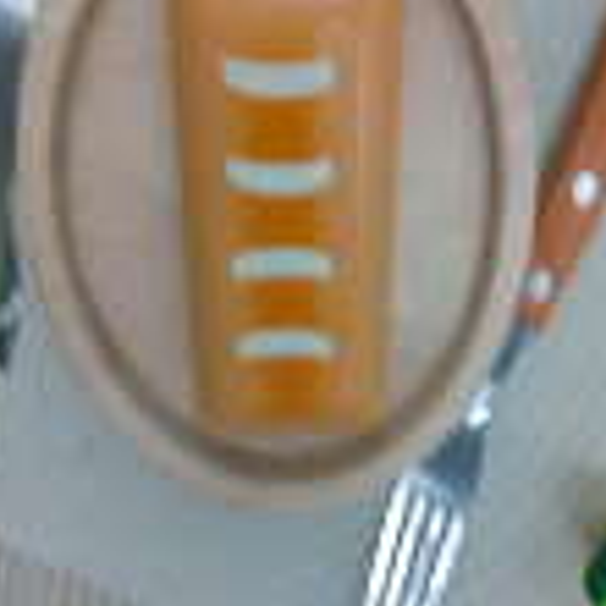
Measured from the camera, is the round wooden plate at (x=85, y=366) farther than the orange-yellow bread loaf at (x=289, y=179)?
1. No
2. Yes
2. Yes
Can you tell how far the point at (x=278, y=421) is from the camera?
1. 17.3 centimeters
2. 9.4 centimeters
1. 17.3 centimeters
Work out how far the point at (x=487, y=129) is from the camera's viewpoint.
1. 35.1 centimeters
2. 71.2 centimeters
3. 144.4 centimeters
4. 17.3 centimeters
4. 17.3 centimeters
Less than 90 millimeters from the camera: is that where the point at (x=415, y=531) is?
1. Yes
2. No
2. No
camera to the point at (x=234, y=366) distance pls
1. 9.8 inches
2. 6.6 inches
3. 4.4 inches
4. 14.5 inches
2. 6.6 inches
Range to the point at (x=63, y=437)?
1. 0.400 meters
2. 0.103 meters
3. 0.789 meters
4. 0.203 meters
4. 0.203 meters
